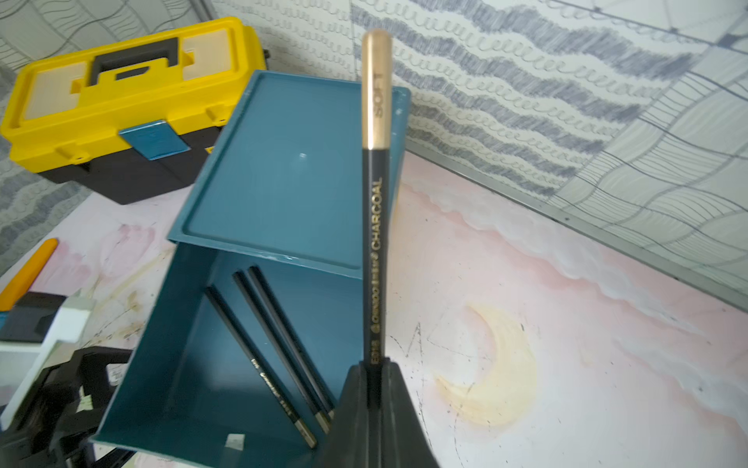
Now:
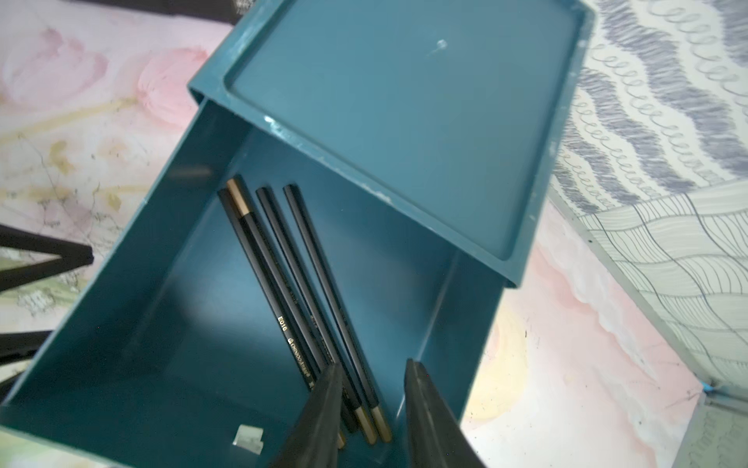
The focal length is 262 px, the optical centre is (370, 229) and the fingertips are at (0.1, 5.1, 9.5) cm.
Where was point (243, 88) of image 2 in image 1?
[195, 230]
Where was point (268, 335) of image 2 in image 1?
[253, 378]
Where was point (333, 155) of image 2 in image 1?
[256, 248]
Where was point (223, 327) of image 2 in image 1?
[222, 379]
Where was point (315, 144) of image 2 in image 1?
[245, 246]
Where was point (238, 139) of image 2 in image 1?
[213, 256]
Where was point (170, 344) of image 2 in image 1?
[191, 398]
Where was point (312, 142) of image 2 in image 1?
[242, 245]
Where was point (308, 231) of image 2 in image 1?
[265, 297]
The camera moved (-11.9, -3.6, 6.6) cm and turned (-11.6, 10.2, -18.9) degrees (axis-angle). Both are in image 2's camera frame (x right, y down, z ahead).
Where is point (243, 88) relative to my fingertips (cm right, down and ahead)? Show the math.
In image 1: (195, 230)
Lens distortion: small
Without the rotation = (195, 230) rotated by (11.6, -10.2, 18.9) degrees = (128, 95)
Disparity in x = 128 − 243 = -115 px
Pixels from centre = 128 − 370 = -242 px
Depth = (focal length × move right − pixels from centre × move ahead) ÷ disparity = (262 × (-11.9) − (-242) × 6.6) ÷ (-115) = (-3117.8 − (-1597.2)) ÷ (-115) = -1520.6 ÷ (-115) = 13.2 cm
Right of the camera ≈ -6.4 cm
Down from the camera ≈ -6.6 cm
From the fingertips = (right, down, depth) − fingertips = (-6.4, -6.6, 13.2) − (0.1, 5.1, 9.5) = (-6.5, -11.7, 3.7) cm
Would the fingertips close on that exact spot? no
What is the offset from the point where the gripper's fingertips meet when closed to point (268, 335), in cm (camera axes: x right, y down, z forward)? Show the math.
In image 1: (253, 378)
Lens distortion: small
Without the rotation = (253, 378) rotated by (11.6, -10.2, 18.9) degrees = (168, 274)
Disparity in x = 168 − 268 = -100 px
Pixels from centre = 168 − 370 = -202 px
Depth = (focal length × move right − pixels from centre × move ahead) ÷ disparity = (262 × (-11.9) − (-202) × 6.6) ÷ (-100) = (-3117.8 − (-1333.2)) ÷ (-100) = -1784.6 ÷ (-100) = 17.8 cm
Right of the camera ≈ -7.0 cm
Down from the camera ≈ 6.8 cm
From the fingertips = (right, down, depth) − fingertips = (-7.0, 6.8, 17.8) − (0.1, 5.1, 9.5) = (-7.1, 1.7, 8.3) cm
Would the fingertips close on that exact spot? no
